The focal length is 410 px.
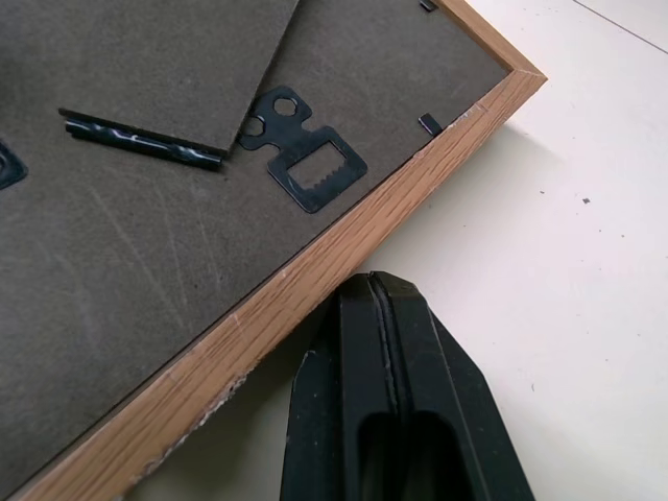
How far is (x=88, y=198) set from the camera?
3.12 inches

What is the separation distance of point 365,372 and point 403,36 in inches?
4.21

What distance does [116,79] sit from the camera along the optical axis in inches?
3.56

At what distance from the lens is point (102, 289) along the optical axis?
7.2 centimetres

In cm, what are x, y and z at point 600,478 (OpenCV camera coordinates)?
(6.6, 5.6, 9.9)

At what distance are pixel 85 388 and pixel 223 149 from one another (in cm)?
5.3

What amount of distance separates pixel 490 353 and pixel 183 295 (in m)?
0.080

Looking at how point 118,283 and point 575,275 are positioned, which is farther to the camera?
point 575,275

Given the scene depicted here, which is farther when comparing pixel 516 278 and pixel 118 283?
pixel 516 278

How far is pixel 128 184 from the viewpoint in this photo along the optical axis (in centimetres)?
8.3

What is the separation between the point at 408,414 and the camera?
58mm

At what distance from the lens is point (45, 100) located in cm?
8.6

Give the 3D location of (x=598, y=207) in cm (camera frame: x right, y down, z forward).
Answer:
(9.5, -1.5, 14.4)

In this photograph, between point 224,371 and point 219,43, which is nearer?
point 224,371

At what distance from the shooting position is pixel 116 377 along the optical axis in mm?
67

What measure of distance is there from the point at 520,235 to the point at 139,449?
0.119 meters

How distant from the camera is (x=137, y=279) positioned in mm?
74
